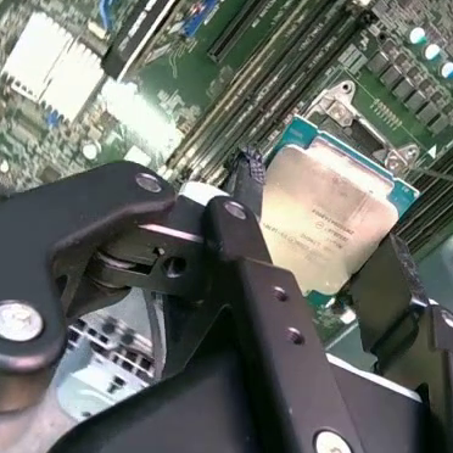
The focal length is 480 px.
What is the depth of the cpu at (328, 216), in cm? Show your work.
True size ≈ 4.4 cm
Edges: (266, 166), (372, 252)
Size in pixels = √((372 − 266)² + (252 − 166)²) = 136 px
Depth = focal length × true size ÷ size in pixels = 480 × 4.4 ÷ 136 = 15.5 cm
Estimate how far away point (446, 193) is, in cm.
30.5
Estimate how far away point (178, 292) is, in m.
0.110
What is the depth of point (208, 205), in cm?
11.6
